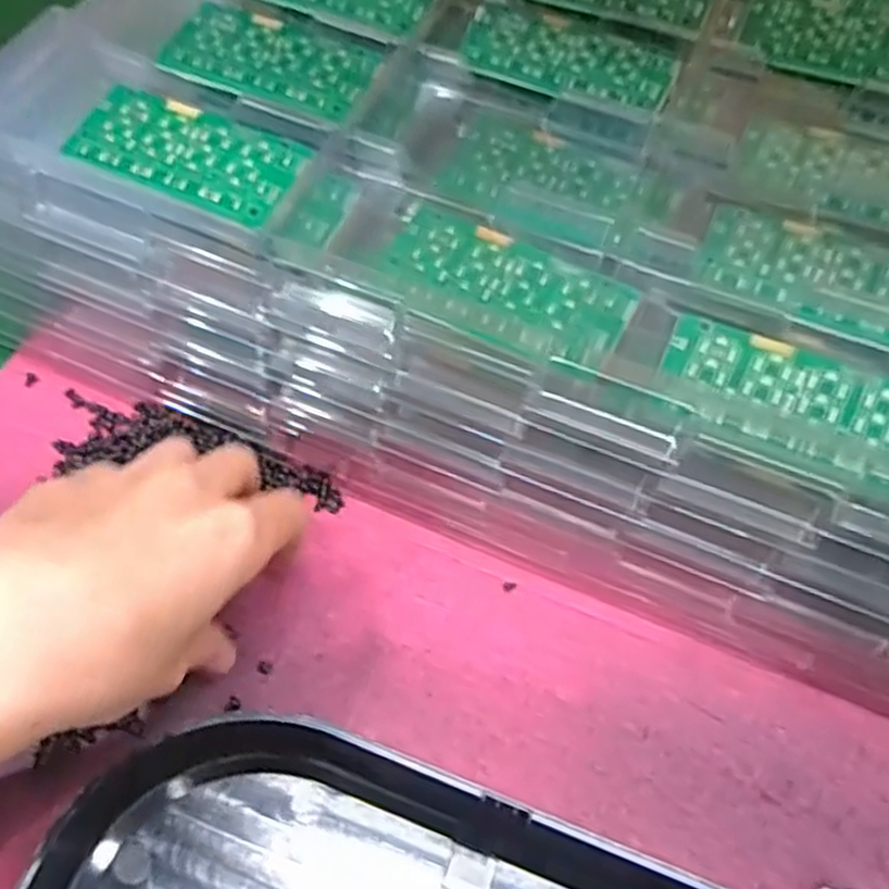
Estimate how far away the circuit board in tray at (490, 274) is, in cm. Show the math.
Opposite edges: (388, 242), (617, 341)
Physical span ≈ 9.5 cm
Span in pixels = √((617 − 388)² + (341 − 242)²) = 249 px
Focal length ≈ 880 px
Depth = focal length × physical span ÷ span in pixels = 880 × 9.5 ÷ 249 = 33.6 cm
